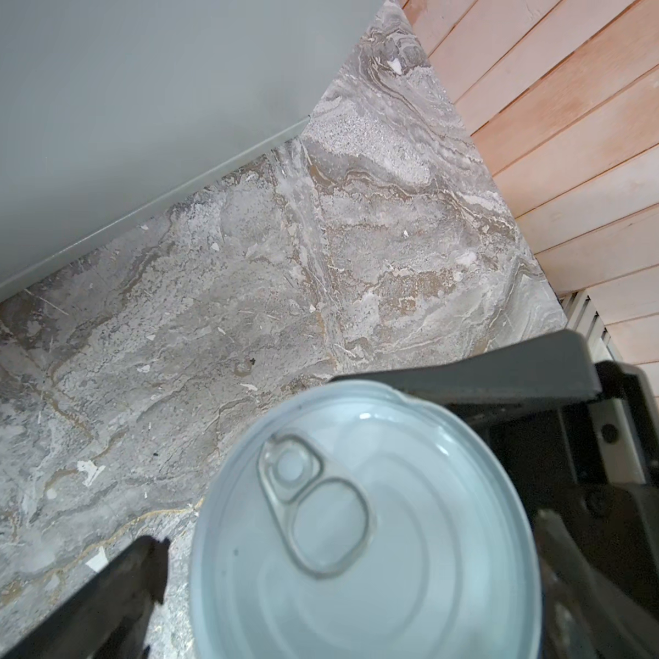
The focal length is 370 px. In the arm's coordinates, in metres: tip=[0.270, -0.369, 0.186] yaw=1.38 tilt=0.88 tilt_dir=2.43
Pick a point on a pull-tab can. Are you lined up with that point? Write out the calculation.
Pull-tab can: pixel (364, 547)
Spot straight below the gripper: (337, 554)
Offset right in the picture ≈ -0.002 m
Offset up in the picture ≈ 0.005 m
Picture right, in the arm's axes = (cos(yaw), sin(yaw)) = (cos(1.38), sin(1.38)) = (0.190, 0.982)
Picture up, in the arm's axes = (-sin(yaw), cos(yaw)) = (-0.982, 0.190)
Move = offset right × picture right + offset up × picture up = -0.002 × (0.190, 0.982) + 0.005 × (-0.982, 0.190) = (-0.005, -0.001) m
Goal = tip + move = (0.270, -0.369) + (-0.005, -0.001) = (0.265, -0.370) m
Length of the move = √((-0.005)² + (-0.001)²) = 0.005 m
Lined up (within 0.02 m)? 0.005 < 0.02, so yes
